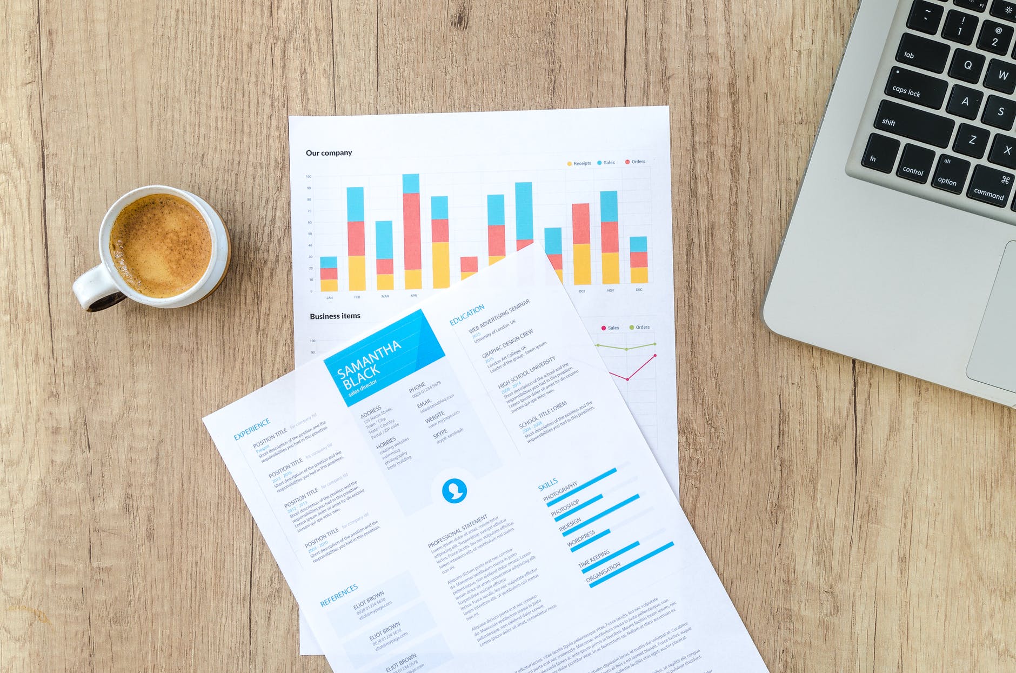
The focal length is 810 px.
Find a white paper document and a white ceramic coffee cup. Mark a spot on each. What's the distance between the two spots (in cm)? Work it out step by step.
White paper document: at (485, 213), depth ≈ 44.9 cm
White ceramic coffee cup: at (114, 285), depth ≈ 41.7 cm
Difference across the image ≈ 19.6 cm
Depth difference = 44.9 − 41.7 = 3.2 cm
Total distance = √(difference across the image² + depth difference²) = √(19.6² + 3.2²) = 19.9 cm
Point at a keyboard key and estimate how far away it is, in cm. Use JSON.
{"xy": [914, 124], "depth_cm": 41.0}
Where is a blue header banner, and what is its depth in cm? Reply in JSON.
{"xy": [384, 358], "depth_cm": 44.5}
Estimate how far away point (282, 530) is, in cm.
44.4
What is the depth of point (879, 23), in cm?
42.2
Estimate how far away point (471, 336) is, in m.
0.448
